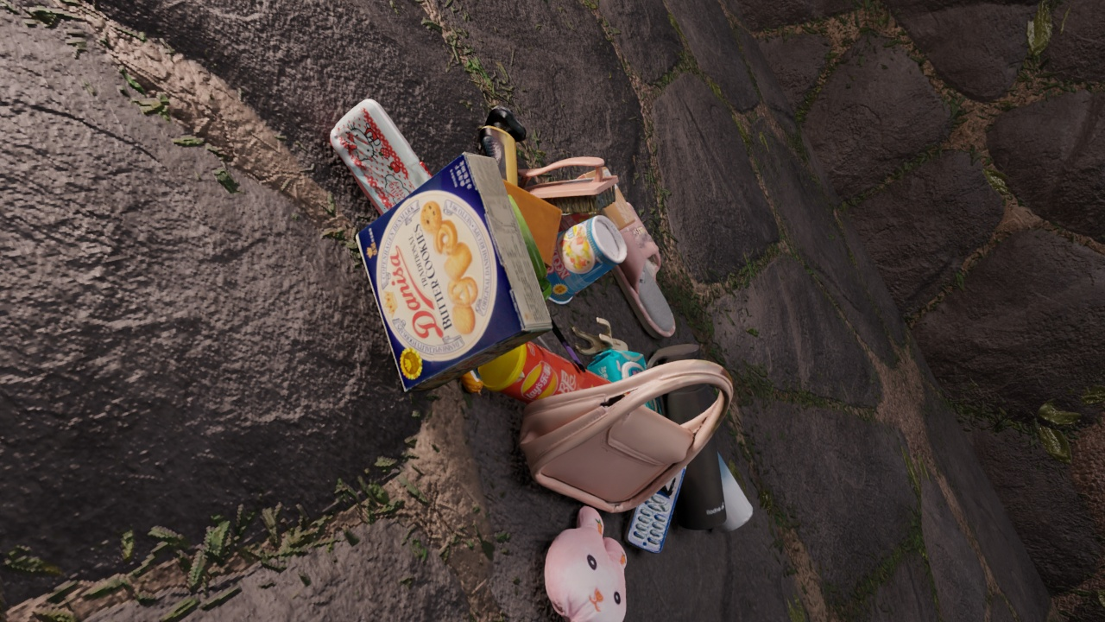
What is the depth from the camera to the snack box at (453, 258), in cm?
78.3
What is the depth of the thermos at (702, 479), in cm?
114.7
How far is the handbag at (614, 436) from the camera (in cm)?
89.5
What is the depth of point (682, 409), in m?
1.03
